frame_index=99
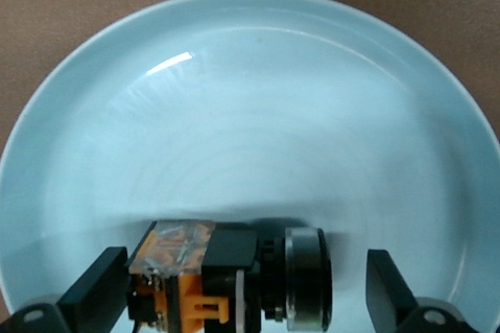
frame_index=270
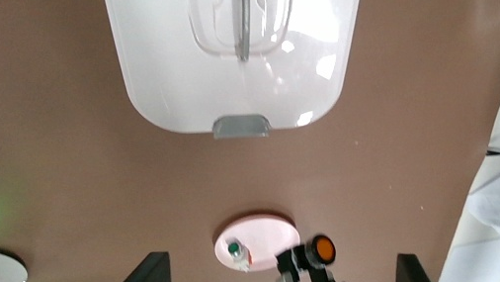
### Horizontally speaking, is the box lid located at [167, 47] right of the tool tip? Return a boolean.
False

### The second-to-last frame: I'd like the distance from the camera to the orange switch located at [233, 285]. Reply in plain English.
It's roughly 0.129 m from the lens.

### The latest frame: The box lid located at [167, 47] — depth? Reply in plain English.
Estimated at 0.374 m.

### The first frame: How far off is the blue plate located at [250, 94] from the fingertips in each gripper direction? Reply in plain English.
It's 0.002 m right, 0.072 m up and 0.012 m back.

